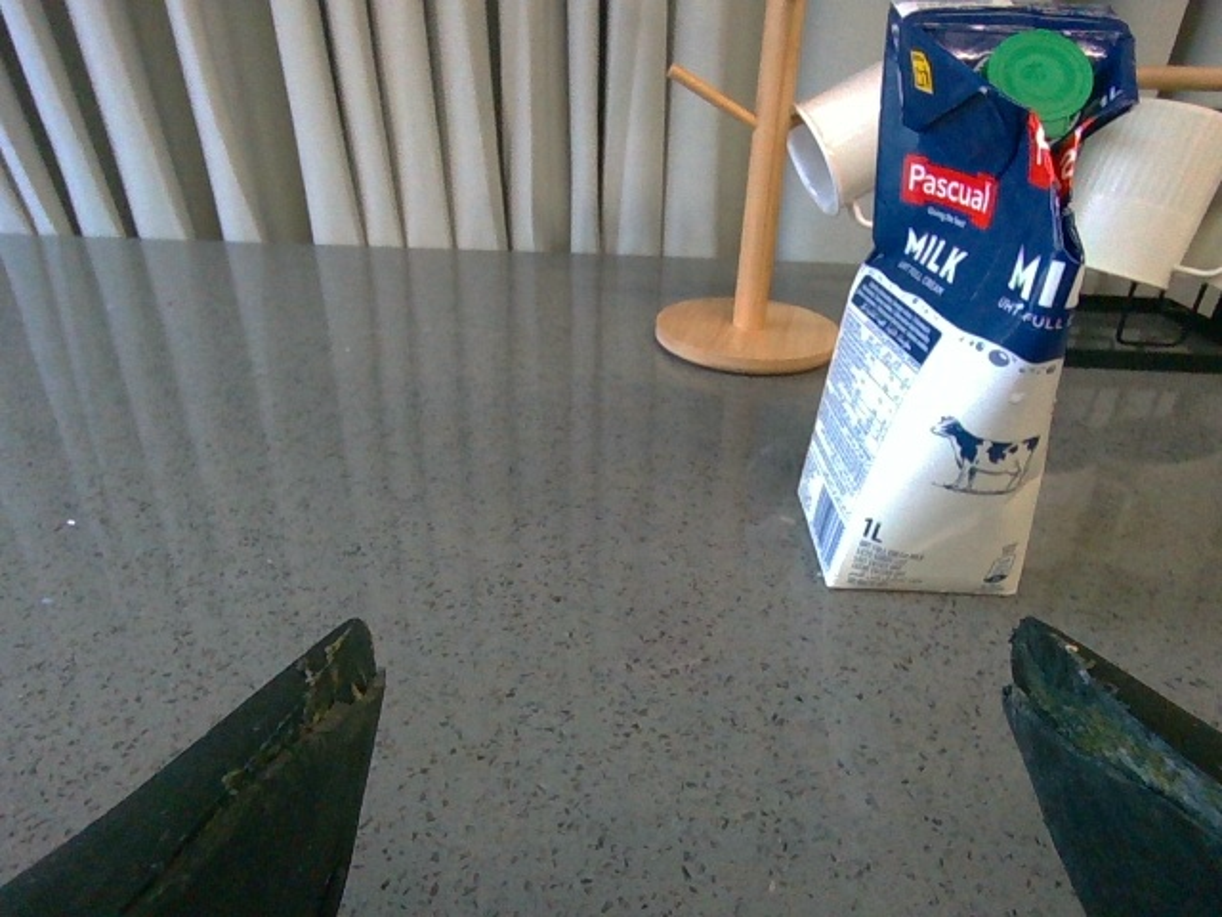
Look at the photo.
1. If this photo were flipped left-to-right, would the green cap near [1037, 65] appear to the right or left of the wooden mug tree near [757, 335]?
Left
2. Scanning the photo from the right edge inward, does the green cap near [1037, 65] show up earlier than the wooden mug tree?
Yes
3. Does `assert z(the wooden mug tree) <= z(the green cap near [1037, 65])` pass, with z the distance along the camera's optical axis?
No
4. If a depth cutoff kept only the closer of the wooden mug tree and the green cap near [1037, 65], would the wooden mug tree be cut out?
Yes
